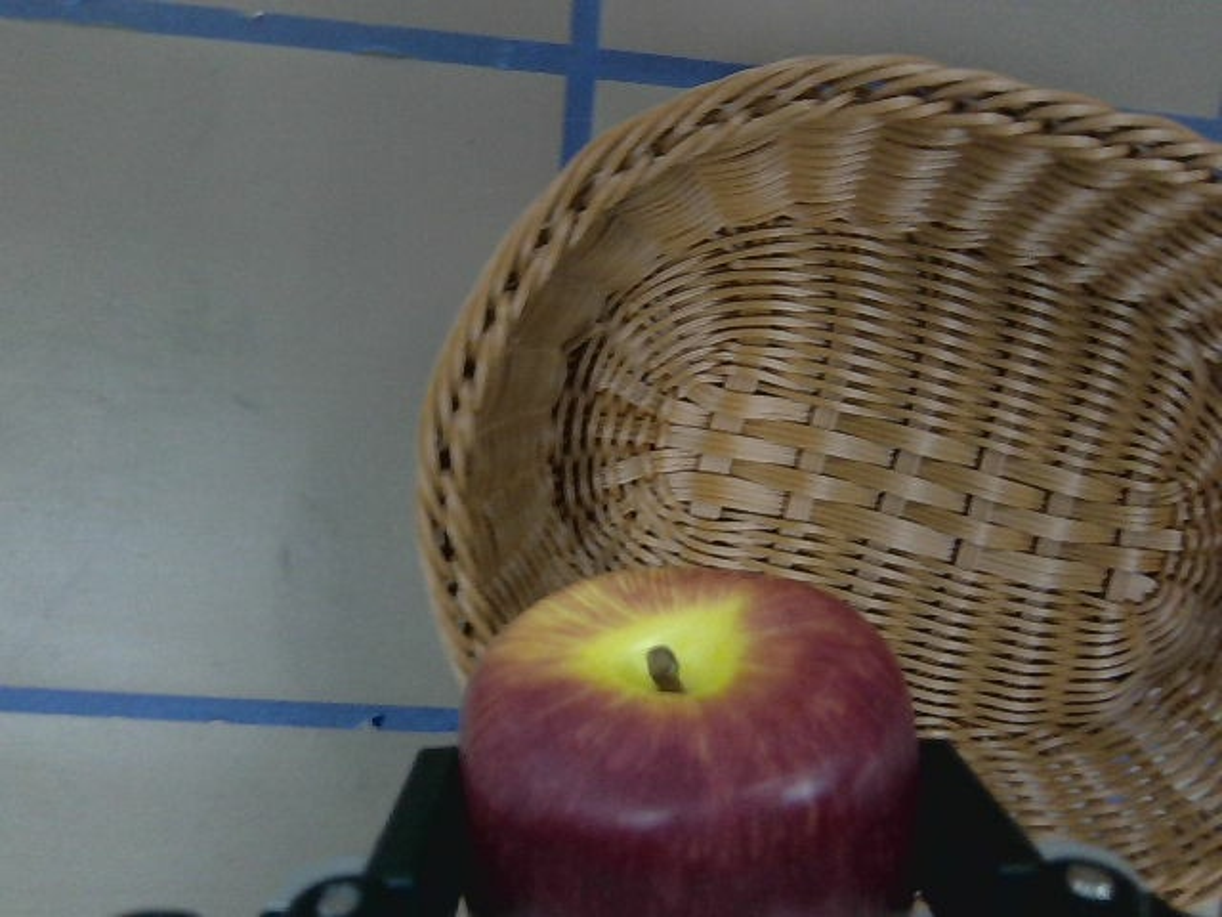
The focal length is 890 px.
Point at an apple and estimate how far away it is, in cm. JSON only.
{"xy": [690, 736], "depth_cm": 12.2}
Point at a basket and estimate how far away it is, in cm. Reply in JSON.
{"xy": [854, 325], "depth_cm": 31.0}
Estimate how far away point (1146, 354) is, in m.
0.318
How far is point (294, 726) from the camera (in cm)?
32.4
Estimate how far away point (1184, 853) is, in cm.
30.2
